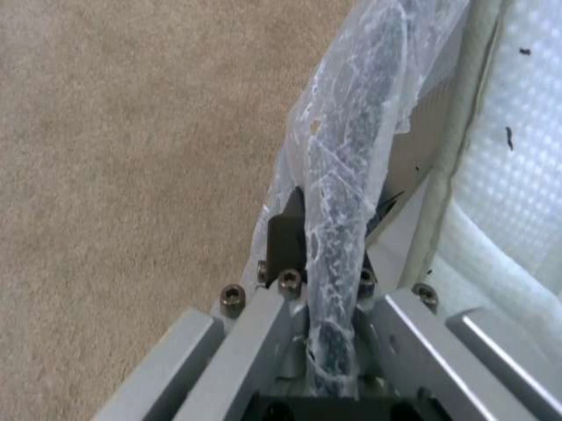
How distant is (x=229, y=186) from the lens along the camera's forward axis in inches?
15.81

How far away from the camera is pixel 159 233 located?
37.5 centimetres

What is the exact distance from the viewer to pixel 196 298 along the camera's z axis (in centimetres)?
36.2

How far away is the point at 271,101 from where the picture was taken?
0.44 meters

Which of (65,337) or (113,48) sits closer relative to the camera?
(65,337)

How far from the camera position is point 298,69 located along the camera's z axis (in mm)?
460

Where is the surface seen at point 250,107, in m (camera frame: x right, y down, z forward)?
(-0.046, -0.119, 0.434)

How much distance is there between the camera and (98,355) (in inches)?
13.14

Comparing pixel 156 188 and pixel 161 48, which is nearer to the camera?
pixel 156 188

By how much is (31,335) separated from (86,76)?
27.0 centimetres

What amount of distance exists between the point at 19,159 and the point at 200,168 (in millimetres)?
236

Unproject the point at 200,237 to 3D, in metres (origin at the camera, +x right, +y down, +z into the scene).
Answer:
(-0.107, 0.025, 0.381)

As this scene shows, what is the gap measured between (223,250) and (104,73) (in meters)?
0.27

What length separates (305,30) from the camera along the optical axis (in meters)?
0.48

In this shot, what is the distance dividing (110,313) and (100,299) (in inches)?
0.71

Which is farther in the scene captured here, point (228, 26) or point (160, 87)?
point (228, 26)

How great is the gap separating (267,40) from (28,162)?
0.36m

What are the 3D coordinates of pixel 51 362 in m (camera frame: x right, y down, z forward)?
(-0.266, 0.131, 0.326)

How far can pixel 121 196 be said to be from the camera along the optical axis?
1.244 feet

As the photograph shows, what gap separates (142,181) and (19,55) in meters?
0.23

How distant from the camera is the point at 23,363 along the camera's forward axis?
322mm
